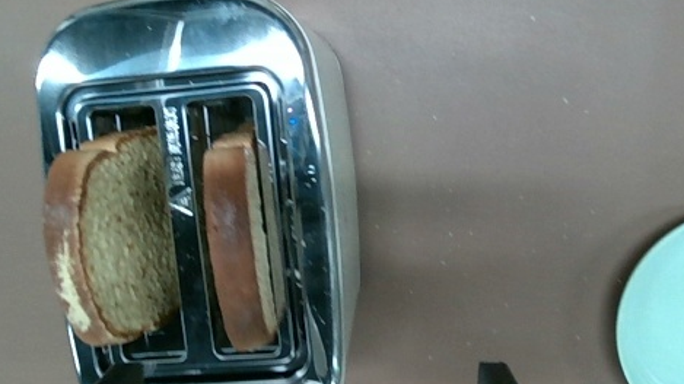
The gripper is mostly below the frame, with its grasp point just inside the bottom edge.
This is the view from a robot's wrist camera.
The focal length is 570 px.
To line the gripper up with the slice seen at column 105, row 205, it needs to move 10.7 centimeters left.
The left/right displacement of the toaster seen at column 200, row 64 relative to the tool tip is 6.5 centimeters left.
